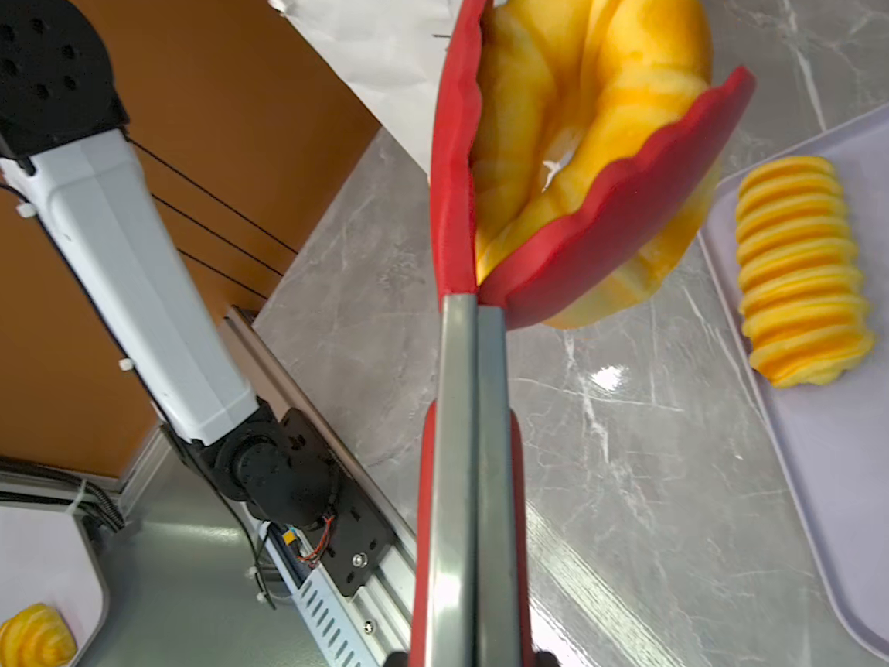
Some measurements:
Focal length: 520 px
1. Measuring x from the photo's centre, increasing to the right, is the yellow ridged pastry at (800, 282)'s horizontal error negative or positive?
positive
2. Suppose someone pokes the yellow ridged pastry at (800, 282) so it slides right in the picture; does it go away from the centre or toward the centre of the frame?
away from the centre
